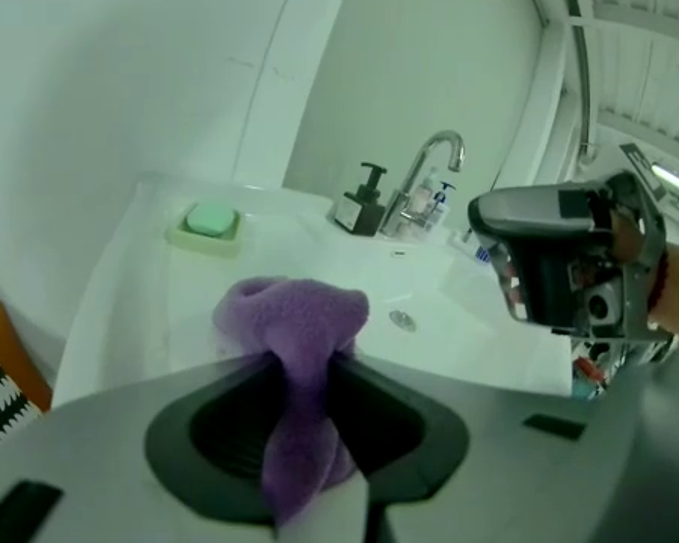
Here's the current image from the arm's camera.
Q1. Given the spot at pixel (482,178) and the cloth located at (290,319), return the one farther from the camera.
A1. the spot at pixel (482,178)

Q2. Estimate how far from the lens the spot at pixel (166,337) is.
A2. ~0.124 m

Q3. In this picture, how far from the camera is the spot at pixel (485,141)?
A3. ~1.019 m

Q4. need distance the spot at pixel (482,178) to the cloth located at (290,319)
A4. ~1.529 m

